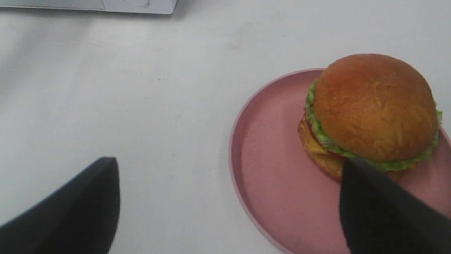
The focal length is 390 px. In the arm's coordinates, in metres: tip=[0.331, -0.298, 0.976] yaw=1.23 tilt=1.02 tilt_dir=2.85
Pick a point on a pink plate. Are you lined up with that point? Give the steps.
Pink plate: pixel (270, 175)
Where the gripper would land, going straight down: below the image
Gap right in the image ≈ 0.023 m
Gap up in the image ≈ 0.109 m
Image right, in the arm's axes = (cos(yaw), sin(yaw)) = (cos(1.23), sin(1.23)) = (0.334, 0.942)
Image up, in the arm's axes = (-sin(yaw), cos(yaw)) = (-0.942, 0.334)
Move = gap right · image right + gap up · image up = 0.023 · (0.334, 0.942) + 0.109 · (-0.942, 0.334) = (-0.095, 0.058) m
New position = tip + move = (0.331, -0.298) + (-0.095, 0.058) = (0.236, -0.240) m
Length of the move = √((-0.095)² + 0.058²) = 0.111 m
Lined up (within 0.02 m)? 0.111 ≥ 0.02, so no
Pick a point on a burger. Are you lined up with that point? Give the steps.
Burger: pixel (372, 109)
Where the gripper would land, going straight down: below the image
Gap right in the image ≈ 0.102 m
Gap up in the image ≈ 0.121 m
Image right, in the arm's axes = (cos(yaw), sin(yaw)) = (cos(1.23), sin(1.23)) = (0.334, 0.942)
Image up, in the arm's axes = (-sin(yaw), cos(yaw)) = (-0.942, 0.334)
Move = gap right · image right + gap up · image up = 0.102 · (0.334, 0.942) + 0.121 · (-0.942, 0.334) = (-0.080, 0.136) m
New position = tip + move = (0.331, -0.298) + (-0.080, 0.136) = (0.251, -0.162) m
Length of the move = √((-0.080)² + 0.136²) = 0.158 m
Lined up (within 0.02 m)? 0.158 ≥ 0.02, so no
